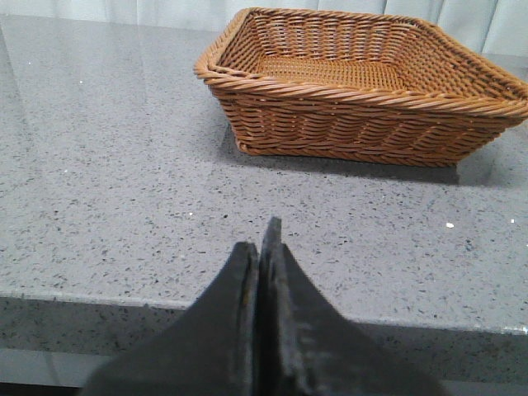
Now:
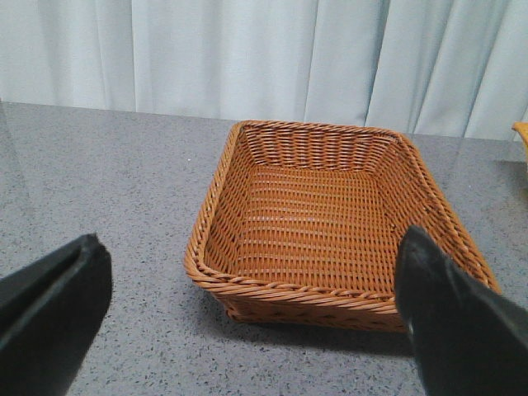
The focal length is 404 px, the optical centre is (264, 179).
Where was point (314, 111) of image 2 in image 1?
hidden
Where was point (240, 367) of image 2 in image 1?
[256, 183]
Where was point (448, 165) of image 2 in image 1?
hidden
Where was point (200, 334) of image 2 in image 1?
[212, 161]
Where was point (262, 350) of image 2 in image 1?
[280, 173]
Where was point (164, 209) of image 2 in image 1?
[169, 83]
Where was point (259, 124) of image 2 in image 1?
[269, 11]
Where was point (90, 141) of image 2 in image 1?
[89, 40]
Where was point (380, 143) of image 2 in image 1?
[399, 30]
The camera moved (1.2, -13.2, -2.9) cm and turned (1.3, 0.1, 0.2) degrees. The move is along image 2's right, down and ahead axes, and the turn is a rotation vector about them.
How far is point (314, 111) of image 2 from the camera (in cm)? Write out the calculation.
Match in image 1: hidden, so can't triangulate
Depth ≈ 75.7 cm
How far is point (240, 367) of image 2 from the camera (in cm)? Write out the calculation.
Match in image 1: (256, 183)
Lens distortion: small
With the camera's turn undone = (256, 183) rotated by (-1.3, -0.1, -0.2) degrees = (255, 192)
Shift in y = 192 - 367 = -175 px
Pixels from centre = 192 - 179 = 13 px
Depth = (focal length × move down - pixels from centre × move ahead) / shift = (404 × (-13.2) - 13 × (-2.9)) / (-175) = (-5332.8 - (-37.7)) / (-175) = -5295.1 / (-175) = 30.3 cm
